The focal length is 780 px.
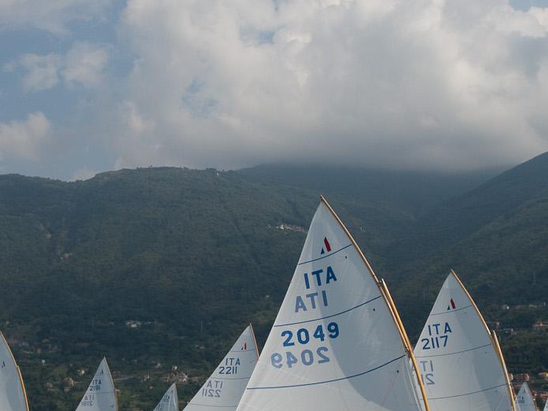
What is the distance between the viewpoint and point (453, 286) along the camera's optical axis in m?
32.1

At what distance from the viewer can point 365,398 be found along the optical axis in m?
19.1

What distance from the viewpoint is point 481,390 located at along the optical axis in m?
30.7

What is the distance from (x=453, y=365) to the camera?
31136mm

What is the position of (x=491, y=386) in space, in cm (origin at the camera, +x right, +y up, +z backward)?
(859, -719, -3060)

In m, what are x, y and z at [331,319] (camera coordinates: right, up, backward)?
(1.44, -2.91, -19.51)

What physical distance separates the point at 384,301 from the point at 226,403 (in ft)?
91.4

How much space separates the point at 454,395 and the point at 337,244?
46.5ft

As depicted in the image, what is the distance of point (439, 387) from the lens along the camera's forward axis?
31.2 m

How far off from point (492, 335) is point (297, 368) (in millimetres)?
14248

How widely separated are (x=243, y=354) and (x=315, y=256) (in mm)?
24914

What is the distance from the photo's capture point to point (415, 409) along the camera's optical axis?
61.8ft

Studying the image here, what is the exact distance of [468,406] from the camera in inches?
1211

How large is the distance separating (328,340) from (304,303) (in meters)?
1.18

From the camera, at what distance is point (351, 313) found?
1930cm

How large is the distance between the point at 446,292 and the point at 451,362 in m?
2.86

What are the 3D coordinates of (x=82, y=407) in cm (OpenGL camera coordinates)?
(-1521, -1611, -6074)

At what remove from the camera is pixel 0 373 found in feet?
159
